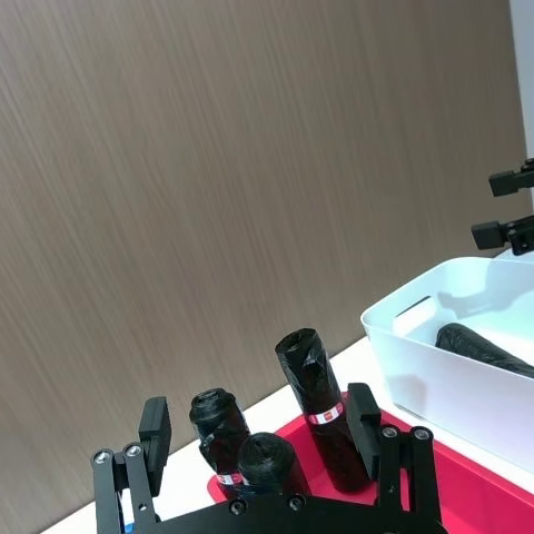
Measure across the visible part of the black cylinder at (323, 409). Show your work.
Physical size ≈ 16.0 cm
Opposite edges: (293, 333), (356, 490)
Size in pixels = sqrt((356 - 293)^2 + (490 - 333)^2) = 169 px
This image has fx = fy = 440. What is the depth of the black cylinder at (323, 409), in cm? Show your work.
Distance from the camera = focal length * physical size / size in pixels = 440 * 16.0 / 169 = 41.7 cm
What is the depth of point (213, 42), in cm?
52.3
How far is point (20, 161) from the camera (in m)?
0.457
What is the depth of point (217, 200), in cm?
55.3
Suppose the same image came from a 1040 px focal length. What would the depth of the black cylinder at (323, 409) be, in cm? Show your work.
Distance from the camera = focal length * physical size / size in pixels = 1040 * 16.0 / 169 = 98.5 cm
